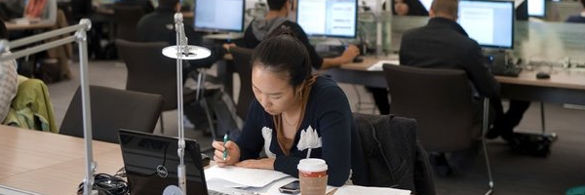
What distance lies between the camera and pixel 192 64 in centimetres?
600

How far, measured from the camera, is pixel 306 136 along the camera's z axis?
9.12 ft

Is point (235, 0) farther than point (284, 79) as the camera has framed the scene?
Yes

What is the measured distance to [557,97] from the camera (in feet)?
16.3

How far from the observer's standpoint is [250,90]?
5338 millimetres

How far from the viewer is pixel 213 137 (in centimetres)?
623

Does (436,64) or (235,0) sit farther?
(235,0)

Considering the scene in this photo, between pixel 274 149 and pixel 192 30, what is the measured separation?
3429 millimetres

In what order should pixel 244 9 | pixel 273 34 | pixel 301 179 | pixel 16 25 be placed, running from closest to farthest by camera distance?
pixel 301 179 → pixel 273 34 → pixel 244 9 → pixel 16 25

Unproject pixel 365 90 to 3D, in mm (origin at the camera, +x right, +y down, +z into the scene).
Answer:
(641, -65, 8364)

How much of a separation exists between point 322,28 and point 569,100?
6.55ft

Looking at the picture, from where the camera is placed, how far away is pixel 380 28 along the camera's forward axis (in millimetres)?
6279

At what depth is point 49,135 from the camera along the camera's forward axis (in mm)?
3366

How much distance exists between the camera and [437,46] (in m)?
4.88

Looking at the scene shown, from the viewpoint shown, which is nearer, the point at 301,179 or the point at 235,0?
the point at 301,179

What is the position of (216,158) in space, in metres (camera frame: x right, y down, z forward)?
(-0.23, 0.18, 2.82)

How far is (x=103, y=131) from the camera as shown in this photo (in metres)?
3.41

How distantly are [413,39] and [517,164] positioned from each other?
110cm

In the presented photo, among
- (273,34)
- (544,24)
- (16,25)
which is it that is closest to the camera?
(273,34)

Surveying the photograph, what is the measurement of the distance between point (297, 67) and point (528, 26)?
10.9 feet

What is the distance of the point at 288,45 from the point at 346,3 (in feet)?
12.2

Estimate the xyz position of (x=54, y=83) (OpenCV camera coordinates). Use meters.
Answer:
(-2.28, -0.14, 9.05)

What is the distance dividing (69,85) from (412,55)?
4.81 m
